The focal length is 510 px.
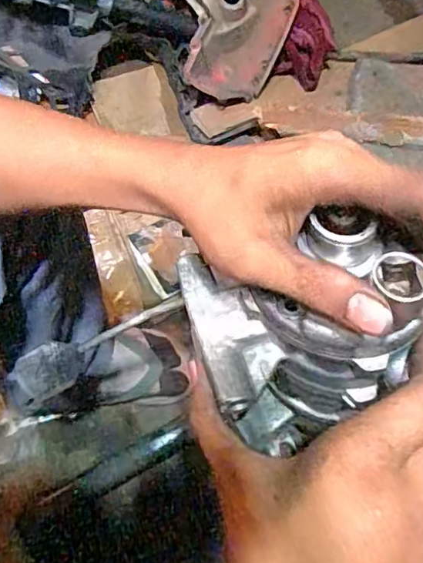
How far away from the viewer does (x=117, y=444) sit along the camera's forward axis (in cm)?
78.5

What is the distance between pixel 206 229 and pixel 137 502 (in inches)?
23.49

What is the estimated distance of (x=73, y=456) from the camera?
774mm

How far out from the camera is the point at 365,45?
106.7cm

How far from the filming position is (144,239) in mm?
858

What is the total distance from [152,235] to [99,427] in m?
0.284

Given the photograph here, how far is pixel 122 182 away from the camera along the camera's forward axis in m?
0.279

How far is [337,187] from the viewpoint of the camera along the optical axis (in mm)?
226

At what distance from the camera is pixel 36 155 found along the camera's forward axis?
10.92 inches

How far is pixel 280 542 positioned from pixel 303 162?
6.13 inches

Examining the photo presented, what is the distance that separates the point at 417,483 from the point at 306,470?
0.043 m

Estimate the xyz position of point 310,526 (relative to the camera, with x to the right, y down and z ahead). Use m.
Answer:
(0.035, 0.090, 0.254)

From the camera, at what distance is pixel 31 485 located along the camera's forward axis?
0.757 m

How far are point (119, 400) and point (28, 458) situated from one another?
0.455 ft

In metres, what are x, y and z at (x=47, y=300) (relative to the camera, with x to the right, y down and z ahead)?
(-0.162, 0.012, 0.508)

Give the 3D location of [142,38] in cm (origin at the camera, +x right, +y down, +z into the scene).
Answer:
(-13.3, -47.2, 90.6)

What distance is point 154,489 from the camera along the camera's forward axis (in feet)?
2.529

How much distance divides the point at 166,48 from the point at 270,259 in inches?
32.51
